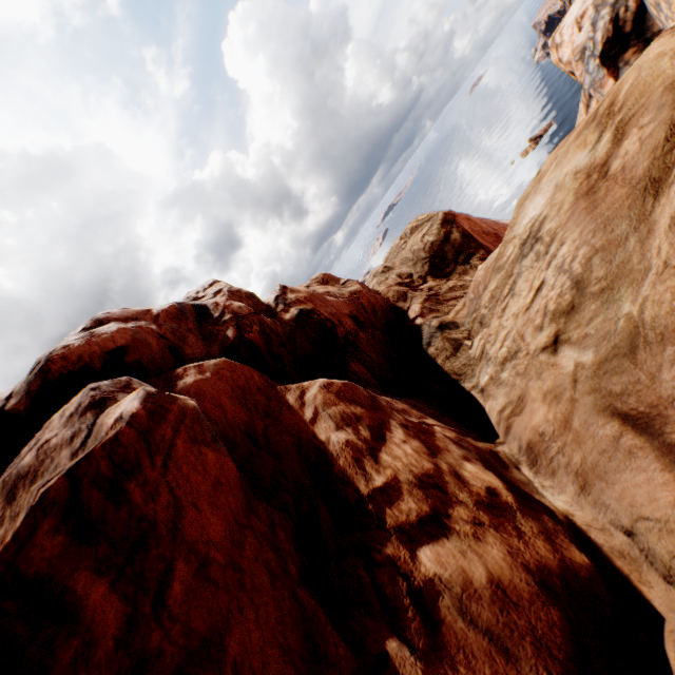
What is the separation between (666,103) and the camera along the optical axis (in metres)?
6.16

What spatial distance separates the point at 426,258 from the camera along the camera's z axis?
20.5m

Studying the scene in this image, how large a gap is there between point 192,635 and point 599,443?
22.7 feet

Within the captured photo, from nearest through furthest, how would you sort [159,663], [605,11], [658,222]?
[159,663], [658,222], [605,11]

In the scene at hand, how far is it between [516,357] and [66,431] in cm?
980

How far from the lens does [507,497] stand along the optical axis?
6055 millimetres

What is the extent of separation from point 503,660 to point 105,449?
5.58 meters

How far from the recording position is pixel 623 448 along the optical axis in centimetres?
563

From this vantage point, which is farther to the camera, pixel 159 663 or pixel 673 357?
pixel 673 357

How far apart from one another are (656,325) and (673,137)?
10.5 ft

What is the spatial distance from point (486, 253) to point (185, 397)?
662 inches

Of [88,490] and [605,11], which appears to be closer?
[88,490]

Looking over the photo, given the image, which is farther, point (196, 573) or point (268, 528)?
point (268, 528)

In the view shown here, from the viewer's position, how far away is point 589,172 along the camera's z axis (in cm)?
771

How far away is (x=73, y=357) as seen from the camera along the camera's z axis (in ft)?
24.7

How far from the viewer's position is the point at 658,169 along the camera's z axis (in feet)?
19.4

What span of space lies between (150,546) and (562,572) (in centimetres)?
560

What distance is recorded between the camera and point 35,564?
344 cm

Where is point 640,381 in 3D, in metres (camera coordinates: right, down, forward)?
(5.02, 0.72, 5.59)

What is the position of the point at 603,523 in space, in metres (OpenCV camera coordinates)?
(4.62, 3.23, 5.86)

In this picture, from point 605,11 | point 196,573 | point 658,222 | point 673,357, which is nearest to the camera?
point 196,573

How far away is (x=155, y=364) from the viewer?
9.11 m

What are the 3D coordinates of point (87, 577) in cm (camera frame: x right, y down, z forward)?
(-265, 253, 356)
